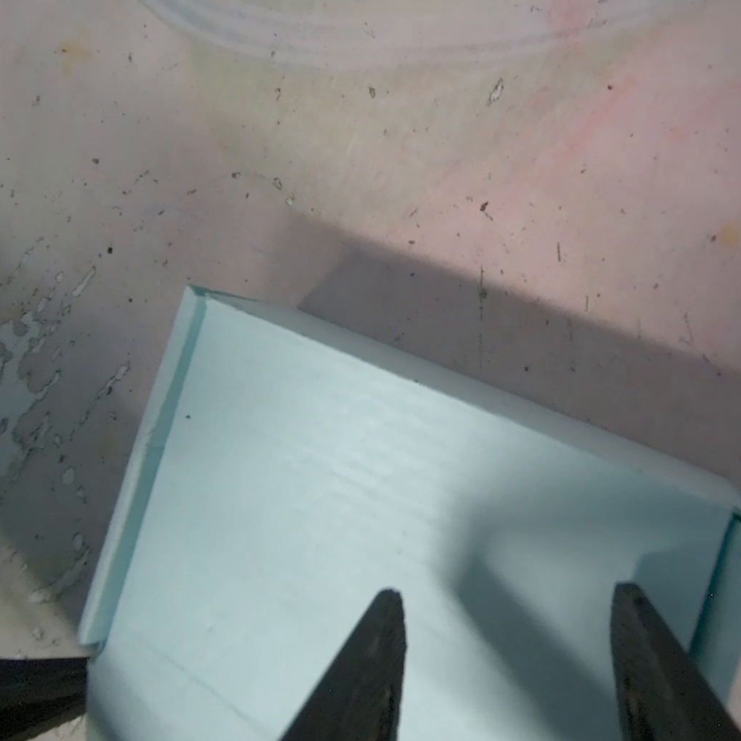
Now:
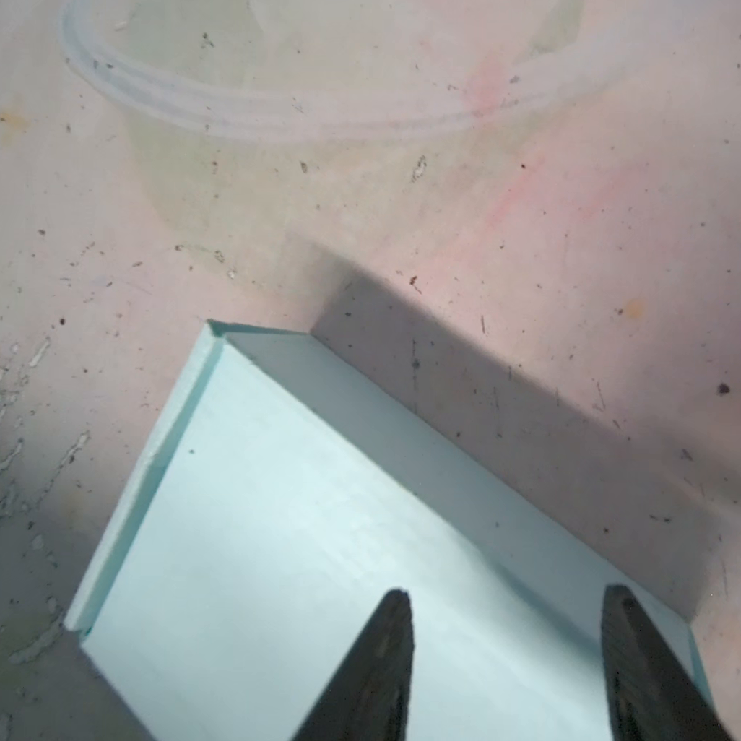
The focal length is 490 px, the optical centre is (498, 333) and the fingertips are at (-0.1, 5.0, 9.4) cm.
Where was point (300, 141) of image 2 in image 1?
[369, 66]
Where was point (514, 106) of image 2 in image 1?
[602, 26]
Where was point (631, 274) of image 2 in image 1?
[727, 199]
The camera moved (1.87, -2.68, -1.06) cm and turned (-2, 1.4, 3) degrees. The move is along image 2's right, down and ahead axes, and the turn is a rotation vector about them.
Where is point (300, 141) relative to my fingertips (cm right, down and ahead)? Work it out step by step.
Match in image 1: (369, 66)
Lens distortion: small
Without the rotation = (369, 66) rotated by (2, -1.4, -3) degrees = (339, 49)
Parallax in y = 49 - 141 = -92 px
Pixels from centre = 49 - 333 = -284 px
Depth = (focal length * move down - pixels from centre * move ahead) / parallax = (490 * (-2.68) - (-284) * (-1.06)) / (-92) = (-1313.2 - 301.04) / (-92) = -1614.24 / (-92) = 17.5 cm
Right of the camera: about -7.1 cm
Down from the camera: about -6.5 cm
From the fingertips = (right, down, depth) - fingertips = (-7.1, -6.5, 17.5) - (-0.1, 5.0, 9.4) = (-7.0, -11.5, 8.1) cm
Would closing now pinch that exact spot? no
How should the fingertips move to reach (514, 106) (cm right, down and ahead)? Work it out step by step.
Match in image 1: (602, 26)
Lens distortion: small
Without the rotation = (602, 26) rotated by (2, -1.4, -3) degrees = (575, -2)
Parallax in y = -2 - 106 = -108 px
Pixels from centre = -2 - 333 = -335 px
Depth = (focal length * move down - pixels from centre * move ahead) / parallax = (490 * (-2.68) - (-335) * (-1.06)) / (-108) = (-1313.2 - 355.1) / (-108) = -1668.3 / (-108) = 15.4 cm
Right of the camera: about 0.5 cm
Down from the camera: about -6.7 cm
From the fingertips = (right, down, depth) - fingertips = (0.5, -6.7, 15.4) - (-0.1, 5.0, 9.4) = (0.6, -11.7, 6.0) cm
Would closing now pinch that exact spot? no
